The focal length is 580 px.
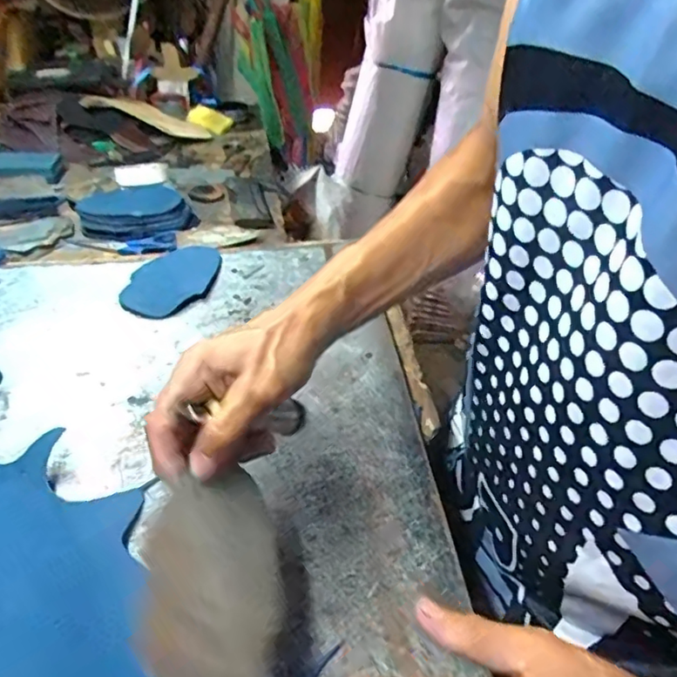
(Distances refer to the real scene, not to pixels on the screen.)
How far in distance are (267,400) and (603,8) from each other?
24.4cm

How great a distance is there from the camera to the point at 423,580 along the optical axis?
1.321 feet

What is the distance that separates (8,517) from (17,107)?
2.992ft

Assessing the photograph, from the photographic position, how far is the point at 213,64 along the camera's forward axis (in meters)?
1.315

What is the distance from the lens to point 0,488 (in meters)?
0.435

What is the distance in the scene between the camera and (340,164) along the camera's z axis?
234.1cm

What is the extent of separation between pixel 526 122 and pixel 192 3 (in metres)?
1.663

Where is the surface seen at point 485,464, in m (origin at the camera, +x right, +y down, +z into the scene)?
(0.098, 0.084, 0.393)

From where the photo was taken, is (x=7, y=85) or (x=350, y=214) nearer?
(x=7, y=85)

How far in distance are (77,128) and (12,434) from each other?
768 millimetres

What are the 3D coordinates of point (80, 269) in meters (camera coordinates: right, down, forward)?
(-0.315, -0.084, 0.690)

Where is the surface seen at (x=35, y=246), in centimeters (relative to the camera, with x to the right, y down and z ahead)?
(-40.6, -12.4, 75.4)

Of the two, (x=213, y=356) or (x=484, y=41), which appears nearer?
(x=213, y=356)

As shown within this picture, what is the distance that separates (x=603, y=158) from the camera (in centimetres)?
23.5

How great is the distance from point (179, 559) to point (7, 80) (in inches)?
51.13

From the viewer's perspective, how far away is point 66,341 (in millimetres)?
578

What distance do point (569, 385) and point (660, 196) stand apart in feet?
0.326

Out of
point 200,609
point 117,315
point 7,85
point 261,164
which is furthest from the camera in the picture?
point 7,85

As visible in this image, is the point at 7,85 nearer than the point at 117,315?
No

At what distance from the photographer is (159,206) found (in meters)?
0.808

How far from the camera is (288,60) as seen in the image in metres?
1.262

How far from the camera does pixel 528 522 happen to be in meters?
0.344

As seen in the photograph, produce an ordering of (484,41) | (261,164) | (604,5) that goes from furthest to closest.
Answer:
(484,41)
(261,164)
(604,5)
